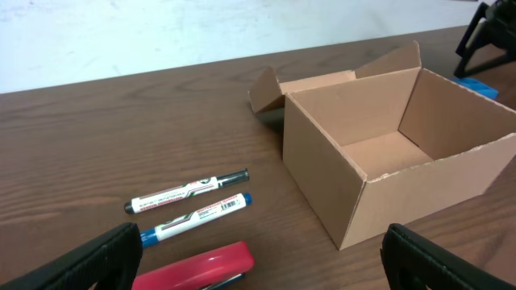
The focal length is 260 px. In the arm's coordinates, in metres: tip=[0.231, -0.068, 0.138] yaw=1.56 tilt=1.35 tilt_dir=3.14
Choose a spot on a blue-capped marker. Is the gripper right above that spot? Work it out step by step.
Blue-capped marker: at (222, 208)
Where the gripper would land: below the image
Gap right in the image ~ -0.039 m
Gap up in the image ~ 0.119 m
Image right, in the arm's axes = (cos(yaw), sin(yaw)) = (cos(1.56), sin(1.56)) = (0.011, 1.000)
Image up, in the arm's axes = (-sin(yaw), cos(yaw)) = (-1.000, 0.011)
Move = gap right * image right + gap up * image up = -0.039 * (0.011, 1.000) + 0.119 * (-1.000, 0.011) = (-0.119, -0.038) m
Goal = tip + move = (0.231, -0.068) + (-0.119, -0.038) = (0.112, -0.106) m
Distance to move = sqrt((-0.119)**2 + (-0.038)**2) = 0.125 m
Lined up (within 0.02 m)? 0.125 >= 0.02, so no
